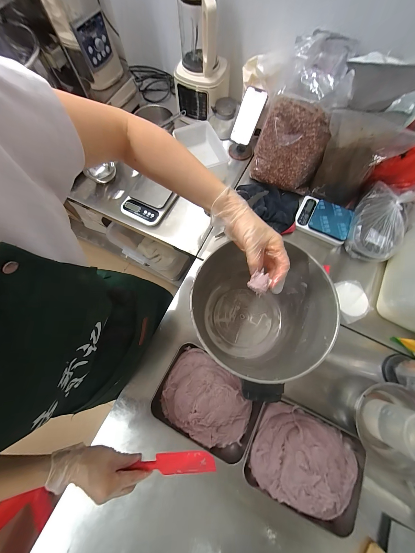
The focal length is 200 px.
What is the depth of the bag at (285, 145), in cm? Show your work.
Opposite edges: (307, 101), (277, 187)
Real size ~ 29.5 cm
Size in the image = sqrt((307 - 277)**2 + (187 - 101)**2) = 91 px
Distance from the camera = focal length * real size / size in the image = 200 * 29.5 / 91 = 64.8 cm
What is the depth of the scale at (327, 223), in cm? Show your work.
Opposite edges: (297, 211), (349, 230)
Real size ~ 18.8 cm
Size in the image = sqrt((349 - 297)**2 + (230 - 211)**2) = 55 px
Distance from the camera = focal length * real size / size in the image = 200 * 18.8 / 55 = 68.4 cm
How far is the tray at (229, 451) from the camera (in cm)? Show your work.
Opposite edges: (164, 374), (253, 431)
Real size ~ 26.5 cm
Size in the image = sqrt((253 - 164)**2 + (431 - 374)**2) = 106 px
Distance from the camera = focal length * real size / size in the image = 200 * 26.5 / 106 = 50.0 cm
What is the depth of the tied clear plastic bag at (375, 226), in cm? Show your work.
Opposite edges: (386, 185), (364, 260)
Real size ~ 24.6 cm
Size in the image = sqrt((386 - 364)**2 + (260 - 185)**2) = 78 px
Distance from the camera = focal length * real size / size in the image = 200 * 24.6 / 78 = 63.1 cm
